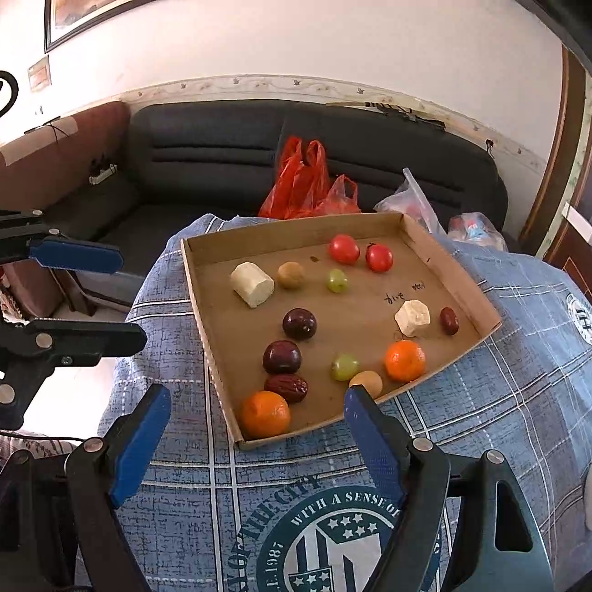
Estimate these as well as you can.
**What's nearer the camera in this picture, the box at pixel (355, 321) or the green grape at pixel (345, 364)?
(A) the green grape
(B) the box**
(A) the green grape

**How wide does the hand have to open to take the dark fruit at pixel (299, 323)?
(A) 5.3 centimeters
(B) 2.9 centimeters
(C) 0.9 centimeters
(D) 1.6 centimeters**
(B) 2.9 centimeters

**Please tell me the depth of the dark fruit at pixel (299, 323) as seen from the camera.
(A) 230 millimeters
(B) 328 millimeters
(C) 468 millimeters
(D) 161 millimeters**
(A) 230 millimeters

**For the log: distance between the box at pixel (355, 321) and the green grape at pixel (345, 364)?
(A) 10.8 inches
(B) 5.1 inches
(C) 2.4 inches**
(C) 2.4 inches

